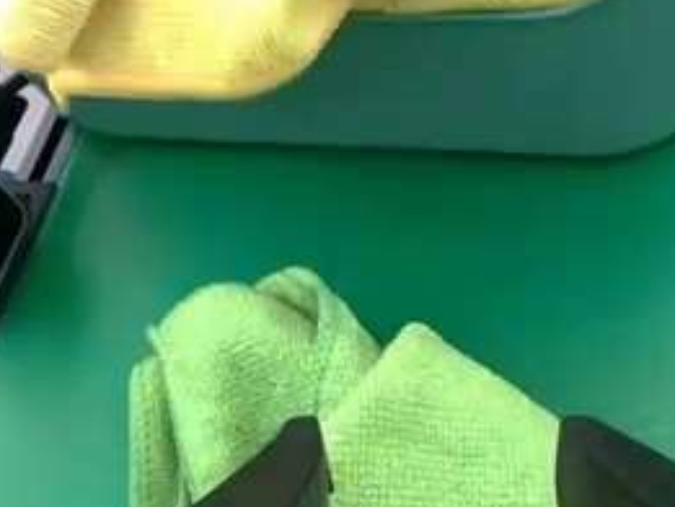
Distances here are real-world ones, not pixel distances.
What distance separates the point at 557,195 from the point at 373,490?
12.1 cm

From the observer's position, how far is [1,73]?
0.319 metres

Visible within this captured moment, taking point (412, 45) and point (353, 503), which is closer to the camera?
point (353, 503)

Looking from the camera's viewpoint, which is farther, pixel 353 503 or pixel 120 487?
pixel 120 487

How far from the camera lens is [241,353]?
0.218 metres

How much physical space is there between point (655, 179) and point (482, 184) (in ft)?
0.177

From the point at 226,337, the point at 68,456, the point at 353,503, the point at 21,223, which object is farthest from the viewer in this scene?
the point at 21,223

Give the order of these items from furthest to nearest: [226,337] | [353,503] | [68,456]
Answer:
[68,456]
[226,337]
[353,503]

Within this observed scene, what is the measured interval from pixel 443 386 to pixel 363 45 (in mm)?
95

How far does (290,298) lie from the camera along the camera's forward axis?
9.21 inches

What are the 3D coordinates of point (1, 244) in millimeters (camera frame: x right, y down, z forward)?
(-112, -3, 283)

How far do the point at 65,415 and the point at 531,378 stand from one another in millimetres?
143

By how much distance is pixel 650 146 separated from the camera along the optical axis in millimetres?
261

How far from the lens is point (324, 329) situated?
0.724ft

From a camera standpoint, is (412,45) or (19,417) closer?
(412,45)

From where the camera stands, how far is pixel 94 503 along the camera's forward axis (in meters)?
0.243

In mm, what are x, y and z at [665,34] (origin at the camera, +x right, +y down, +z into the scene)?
(84, -55, 218)

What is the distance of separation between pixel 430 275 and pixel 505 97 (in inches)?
2.28

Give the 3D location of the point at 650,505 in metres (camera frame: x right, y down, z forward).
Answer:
(0.029, 0.023, 0.076)

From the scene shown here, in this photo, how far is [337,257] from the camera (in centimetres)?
27.4

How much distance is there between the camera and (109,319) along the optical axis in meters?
0.278

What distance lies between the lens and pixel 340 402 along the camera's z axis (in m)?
0.206

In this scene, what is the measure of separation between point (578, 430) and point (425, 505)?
0.103m
